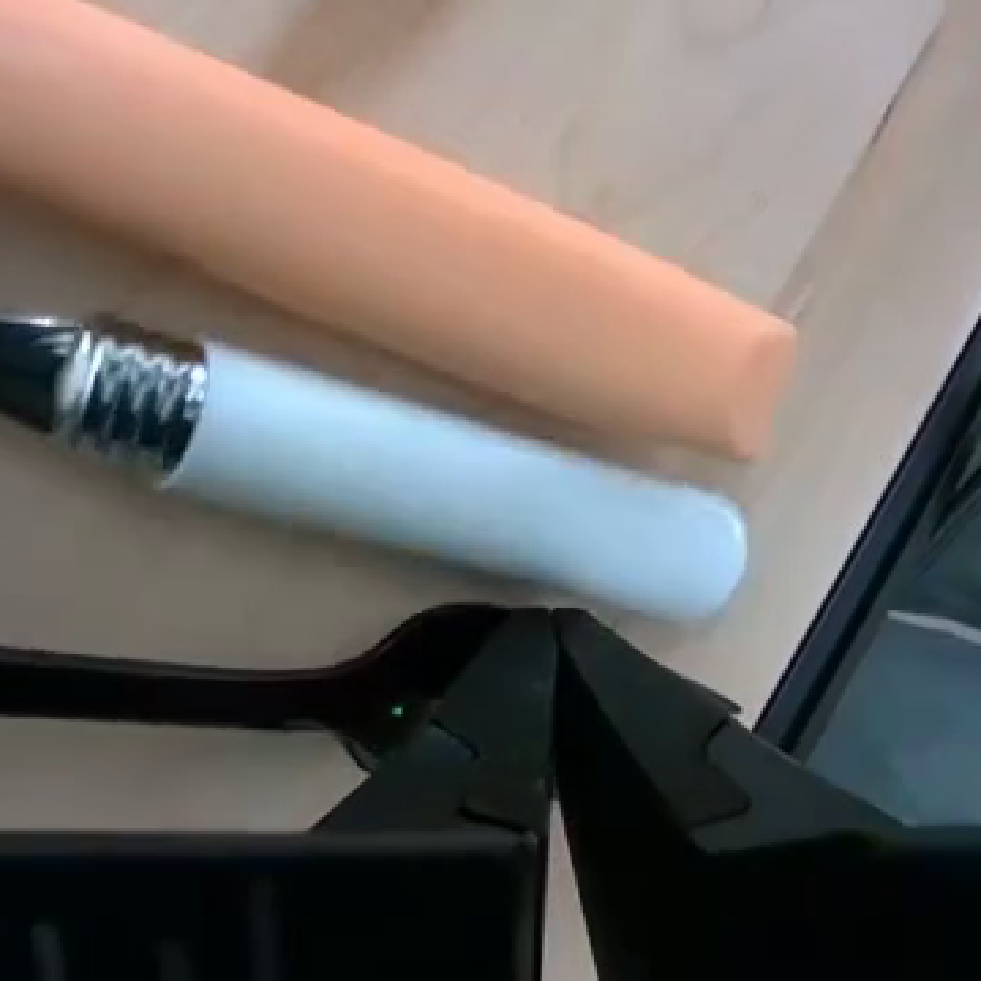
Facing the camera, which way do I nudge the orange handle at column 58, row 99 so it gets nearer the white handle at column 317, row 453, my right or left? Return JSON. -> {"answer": "left"}
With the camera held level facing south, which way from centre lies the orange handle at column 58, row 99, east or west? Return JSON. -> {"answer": "east"}
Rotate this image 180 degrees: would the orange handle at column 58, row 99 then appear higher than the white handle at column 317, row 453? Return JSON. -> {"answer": "no"}
